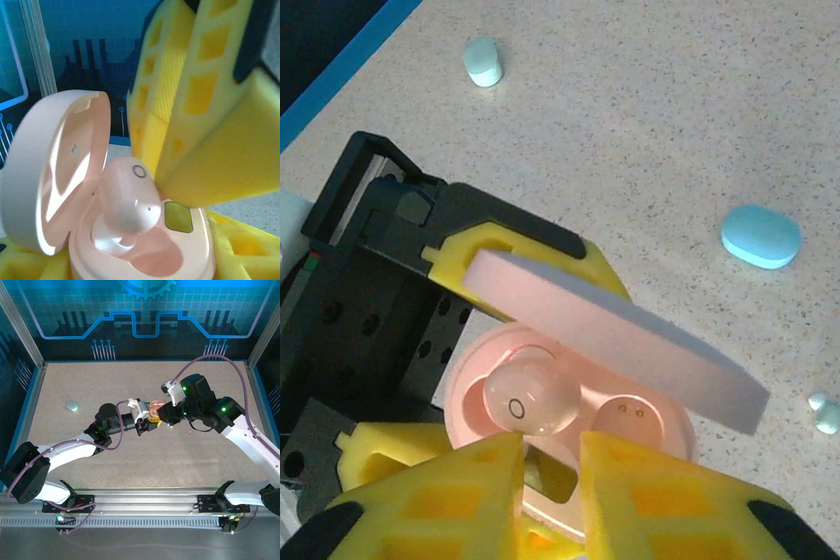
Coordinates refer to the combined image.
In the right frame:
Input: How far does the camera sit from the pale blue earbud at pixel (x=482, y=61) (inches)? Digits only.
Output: 20.1
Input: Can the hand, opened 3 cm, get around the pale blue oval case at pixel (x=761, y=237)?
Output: nope
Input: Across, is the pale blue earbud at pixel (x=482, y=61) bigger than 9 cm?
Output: nope
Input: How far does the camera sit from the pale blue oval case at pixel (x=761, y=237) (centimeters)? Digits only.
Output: 35.1
